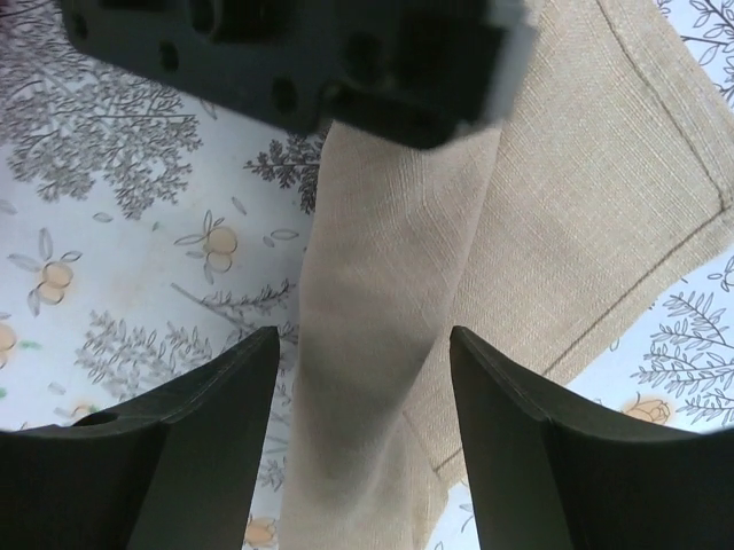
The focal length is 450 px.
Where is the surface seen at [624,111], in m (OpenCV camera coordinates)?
(0.085, -0.056, 0.147)

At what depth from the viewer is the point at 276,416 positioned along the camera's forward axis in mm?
181

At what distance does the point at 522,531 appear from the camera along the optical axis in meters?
0.081

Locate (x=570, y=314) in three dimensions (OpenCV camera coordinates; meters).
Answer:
(0.077, 0.013, 0.170)

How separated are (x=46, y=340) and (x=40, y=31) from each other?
106mm

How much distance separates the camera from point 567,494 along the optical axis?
0.062 metres

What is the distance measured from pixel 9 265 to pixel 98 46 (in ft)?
0.430

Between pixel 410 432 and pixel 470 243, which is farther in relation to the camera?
pixel 410 432

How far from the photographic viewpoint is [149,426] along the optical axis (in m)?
0.069

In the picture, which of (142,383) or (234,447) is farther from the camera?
(142,383)

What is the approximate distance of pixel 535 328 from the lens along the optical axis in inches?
6.76

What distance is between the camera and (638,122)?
0.487 feet

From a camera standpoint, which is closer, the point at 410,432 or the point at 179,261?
the point at 179,261

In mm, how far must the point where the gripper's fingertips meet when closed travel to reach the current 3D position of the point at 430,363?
39

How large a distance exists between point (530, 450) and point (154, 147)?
0.141m

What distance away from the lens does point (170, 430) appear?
70 mm

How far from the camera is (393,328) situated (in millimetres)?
143

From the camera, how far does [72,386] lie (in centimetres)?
17.4

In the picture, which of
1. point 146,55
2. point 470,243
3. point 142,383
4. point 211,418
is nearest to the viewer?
point 146,55

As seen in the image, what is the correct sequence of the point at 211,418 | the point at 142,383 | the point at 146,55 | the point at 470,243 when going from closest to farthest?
the point at 146,55 → the point at 211,418 → the point at 470,243 → the point at 142,383

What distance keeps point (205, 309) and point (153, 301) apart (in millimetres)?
19

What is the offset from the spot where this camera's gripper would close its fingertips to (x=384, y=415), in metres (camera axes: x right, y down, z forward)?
(0.007, 0.026, 0.002)

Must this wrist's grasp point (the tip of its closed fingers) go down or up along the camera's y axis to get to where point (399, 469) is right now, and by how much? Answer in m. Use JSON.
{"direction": "down", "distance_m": 0.058}

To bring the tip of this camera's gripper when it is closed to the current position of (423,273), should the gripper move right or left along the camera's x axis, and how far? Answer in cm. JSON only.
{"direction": "right", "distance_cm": 1.9}

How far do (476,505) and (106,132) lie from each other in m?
0.158

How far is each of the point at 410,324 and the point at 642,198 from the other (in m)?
0.094

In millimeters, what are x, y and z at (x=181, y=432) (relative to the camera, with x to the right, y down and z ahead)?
(-31, 25, 75)
